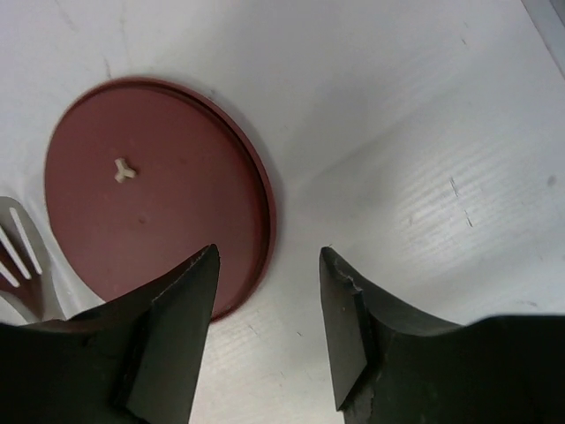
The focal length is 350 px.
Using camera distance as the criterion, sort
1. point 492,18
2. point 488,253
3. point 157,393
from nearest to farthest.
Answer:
point 157,393, point 492,18, point 488,253

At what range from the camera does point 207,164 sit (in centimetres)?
16.8

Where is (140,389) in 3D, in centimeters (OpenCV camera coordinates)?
(-2.8, 3.4, 6.8)

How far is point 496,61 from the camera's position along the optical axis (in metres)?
0.136

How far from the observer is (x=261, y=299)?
0.195m

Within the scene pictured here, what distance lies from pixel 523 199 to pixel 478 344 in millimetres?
141

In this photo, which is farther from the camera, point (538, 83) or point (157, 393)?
point (538, 83)

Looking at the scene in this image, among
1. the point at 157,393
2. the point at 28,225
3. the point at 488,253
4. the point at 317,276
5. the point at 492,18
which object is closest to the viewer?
the point at 157,393

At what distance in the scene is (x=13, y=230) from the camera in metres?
0.228

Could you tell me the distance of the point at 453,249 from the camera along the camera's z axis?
16.1 centimetres

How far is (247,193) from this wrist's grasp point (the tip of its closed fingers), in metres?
0.035

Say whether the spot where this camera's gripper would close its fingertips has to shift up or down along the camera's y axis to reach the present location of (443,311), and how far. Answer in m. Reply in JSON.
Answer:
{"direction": "down", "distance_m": 0.030}

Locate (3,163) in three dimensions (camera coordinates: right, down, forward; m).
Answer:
(-0.176, -0.034, 0.215)

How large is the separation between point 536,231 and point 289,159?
0.115 m

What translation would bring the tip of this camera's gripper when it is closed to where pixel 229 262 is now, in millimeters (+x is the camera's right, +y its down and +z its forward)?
(-22, 7, 31)

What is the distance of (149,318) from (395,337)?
0.050 m

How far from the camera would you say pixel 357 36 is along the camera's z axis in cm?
14.6

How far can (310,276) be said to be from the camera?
18.4 cm

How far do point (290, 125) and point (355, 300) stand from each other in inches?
3.96

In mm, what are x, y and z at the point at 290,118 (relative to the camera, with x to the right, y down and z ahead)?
(4, -46, 163)

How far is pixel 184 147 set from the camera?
0.551 feet

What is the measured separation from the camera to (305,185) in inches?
6.70

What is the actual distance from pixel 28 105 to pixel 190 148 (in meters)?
0.111

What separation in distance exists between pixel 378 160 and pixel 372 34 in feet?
0.174

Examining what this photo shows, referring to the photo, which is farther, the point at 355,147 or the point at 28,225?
the point at 28,225

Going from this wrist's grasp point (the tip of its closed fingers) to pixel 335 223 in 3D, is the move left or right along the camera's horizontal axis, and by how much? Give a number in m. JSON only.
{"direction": "right", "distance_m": 0.033}
